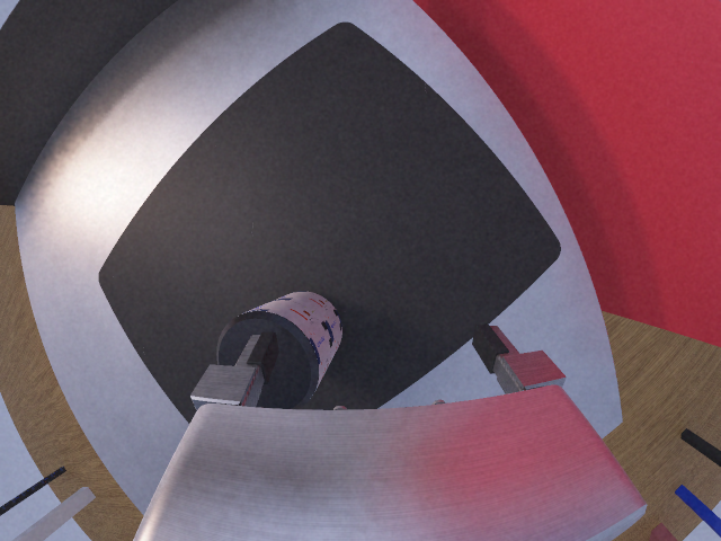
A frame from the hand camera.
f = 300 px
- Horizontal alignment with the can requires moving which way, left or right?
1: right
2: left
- 2
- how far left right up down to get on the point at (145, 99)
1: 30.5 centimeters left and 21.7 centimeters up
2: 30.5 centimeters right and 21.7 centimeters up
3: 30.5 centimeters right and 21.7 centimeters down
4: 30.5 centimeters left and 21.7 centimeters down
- 1
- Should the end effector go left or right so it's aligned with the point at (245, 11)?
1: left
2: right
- 1
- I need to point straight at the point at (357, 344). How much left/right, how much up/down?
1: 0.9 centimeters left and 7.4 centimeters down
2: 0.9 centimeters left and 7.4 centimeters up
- 1
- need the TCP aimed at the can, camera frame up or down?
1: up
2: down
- 2
